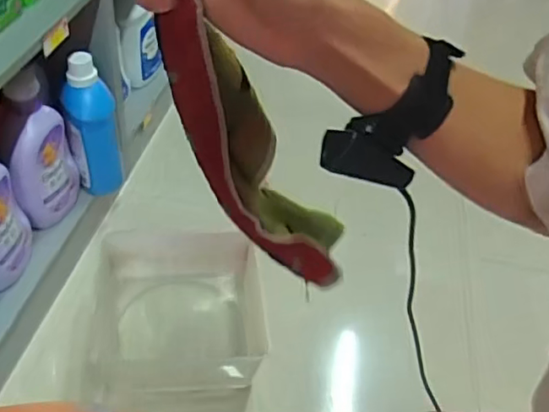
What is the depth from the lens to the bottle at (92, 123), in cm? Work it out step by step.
Opposite edges: (76, 51), (108, 195)
True span across the view ~ 30.6 cm
Span in the image = sqrt((108 - 76)**2 + (195 - 51)**2) = 148 px
Focal length ~ 570 px
Distance from the camera = focal length * true span / span in the image = 570 * 30.6 / 148 = 117.9 cm
